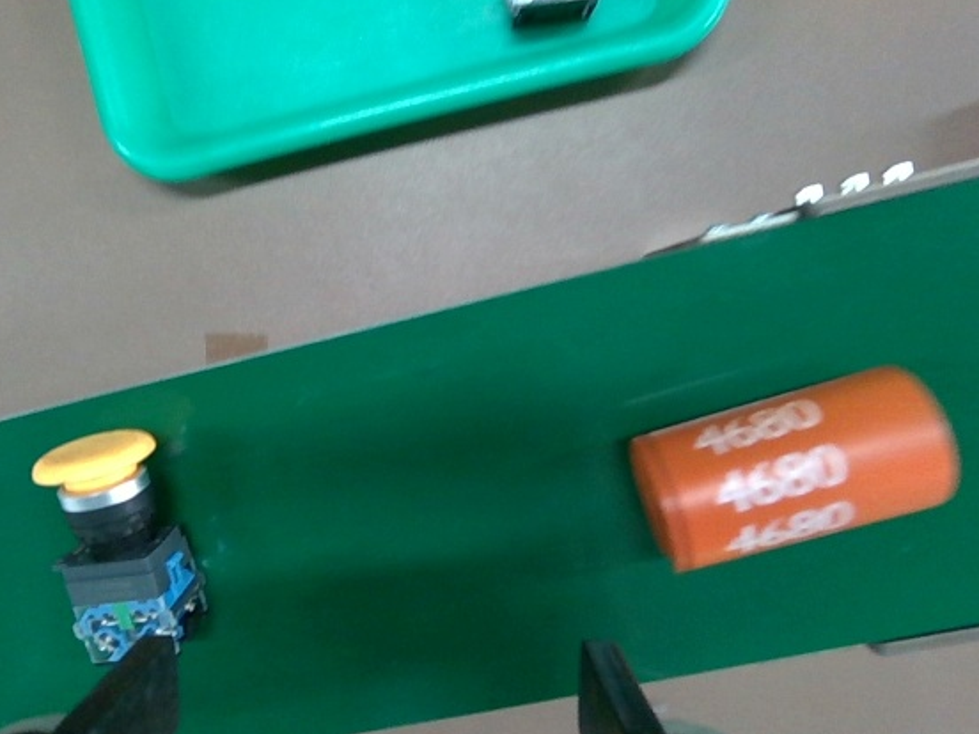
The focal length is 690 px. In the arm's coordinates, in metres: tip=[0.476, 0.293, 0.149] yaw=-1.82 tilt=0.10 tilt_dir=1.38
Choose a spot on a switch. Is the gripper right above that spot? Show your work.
Switch: at (117, 545)
Where the gripper would land: (421, 546)
Offset right in the picture ~ -0.103 m
Offset up in the picture ~ 0.006 m
Picture right, in the arm's axes = (cos(yaw), sin(yaw)) = (cos(-1.82), sin(-1.82)) = (-0.247, -0.969)
Picture up, in the arm's axes = (-sin(yaw), cos(yaw)) = (0.969, -0.247)
Move = offset right * picture right + offset up * picture up = -0.103 * (-0.247, -0.969) + 0.006 * (0.969, -0.247) = (0.031, 0.098) m
Goal = tip + move = (0.476, 0.293) + (0.031, 0.098) = (0.507, 0.391) m
Length of the move = sqrt(0.031**2 + 0.098**2) = 0.103 m
Lined up (within 0.02 m)? 0.103 >= 0.02, so no
